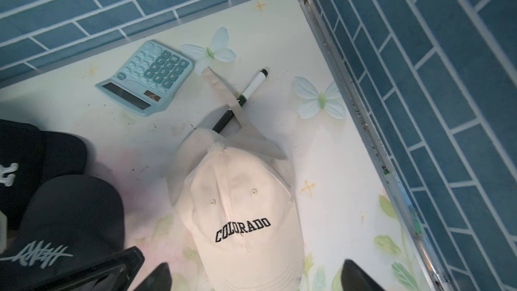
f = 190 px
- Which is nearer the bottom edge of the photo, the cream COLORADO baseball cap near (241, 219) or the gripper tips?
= the gripper tips
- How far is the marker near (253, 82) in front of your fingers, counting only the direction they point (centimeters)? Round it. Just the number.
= 34
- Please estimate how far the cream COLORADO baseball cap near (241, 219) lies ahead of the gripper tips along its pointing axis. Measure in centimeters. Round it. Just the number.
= 14
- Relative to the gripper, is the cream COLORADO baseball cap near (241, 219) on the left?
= yes
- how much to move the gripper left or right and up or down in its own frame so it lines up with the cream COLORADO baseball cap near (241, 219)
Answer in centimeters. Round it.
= left by 1 / down by 10
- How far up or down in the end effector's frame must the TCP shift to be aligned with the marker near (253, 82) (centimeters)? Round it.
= up by 4
